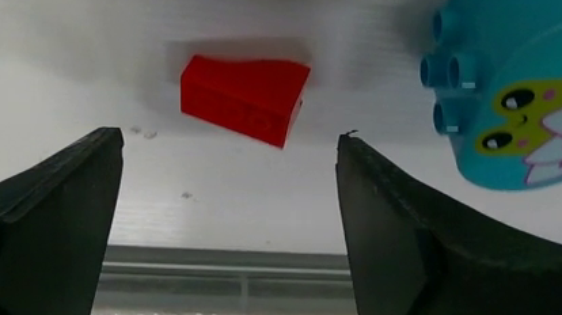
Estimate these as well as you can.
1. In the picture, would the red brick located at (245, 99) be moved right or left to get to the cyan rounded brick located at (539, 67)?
right
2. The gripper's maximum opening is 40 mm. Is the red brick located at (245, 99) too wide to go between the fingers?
no
